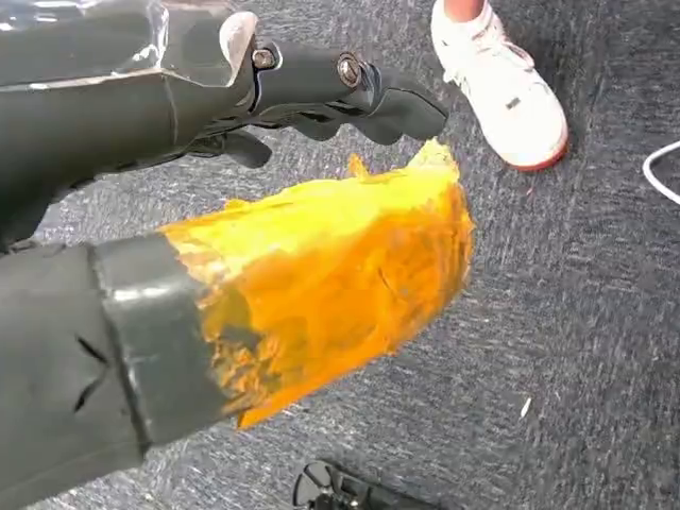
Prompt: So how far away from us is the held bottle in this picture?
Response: I can't answer that: there isn't a held bottle in the photo.

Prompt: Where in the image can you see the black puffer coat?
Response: I don't see a black puffer coat.

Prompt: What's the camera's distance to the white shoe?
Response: 65.2 cm

